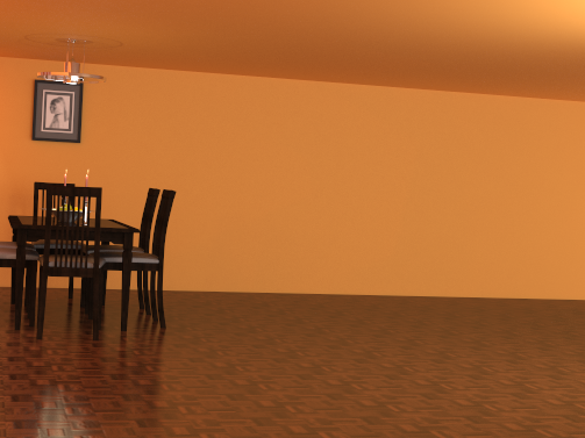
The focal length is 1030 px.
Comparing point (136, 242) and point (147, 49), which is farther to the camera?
point (136, 242)

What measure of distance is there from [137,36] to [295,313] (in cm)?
215

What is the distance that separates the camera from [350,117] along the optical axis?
330 inches

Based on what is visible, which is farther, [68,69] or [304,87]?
[304,87]

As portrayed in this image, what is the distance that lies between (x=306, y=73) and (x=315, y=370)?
344 centimetres

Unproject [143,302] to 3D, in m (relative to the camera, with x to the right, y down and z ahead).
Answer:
(-0.98, 0.55, 6.78)

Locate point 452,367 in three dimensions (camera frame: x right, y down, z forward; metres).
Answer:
(0.79, 0.73, 5.13)

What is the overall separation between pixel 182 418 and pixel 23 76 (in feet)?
15.1

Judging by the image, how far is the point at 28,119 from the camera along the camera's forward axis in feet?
25.1

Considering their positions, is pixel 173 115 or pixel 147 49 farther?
pixel 173 115

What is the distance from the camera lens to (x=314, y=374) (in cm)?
473

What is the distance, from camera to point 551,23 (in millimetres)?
5073

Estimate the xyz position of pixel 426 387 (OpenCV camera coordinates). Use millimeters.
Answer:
(586, 740, 4571)

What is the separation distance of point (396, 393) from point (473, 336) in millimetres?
2033

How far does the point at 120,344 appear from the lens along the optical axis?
5.28 metres

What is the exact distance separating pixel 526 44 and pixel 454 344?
1742 mm

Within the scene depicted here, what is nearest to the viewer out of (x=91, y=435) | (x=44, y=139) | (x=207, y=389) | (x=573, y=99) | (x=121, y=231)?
(x=91, y=435)

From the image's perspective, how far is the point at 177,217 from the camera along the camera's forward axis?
8.01 meters

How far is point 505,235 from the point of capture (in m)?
8.82

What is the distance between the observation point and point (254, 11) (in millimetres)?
5084

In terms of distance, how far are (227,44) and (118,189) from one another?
1.98 m

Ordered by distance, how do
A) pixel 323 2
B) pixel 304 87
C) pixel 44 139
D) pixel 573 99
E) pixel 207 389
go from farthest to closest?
pixel 573 99
pixel 304 87
pixel 44 139
pixel 323 2
pixel 207 389

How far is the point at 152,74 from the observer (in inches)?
311
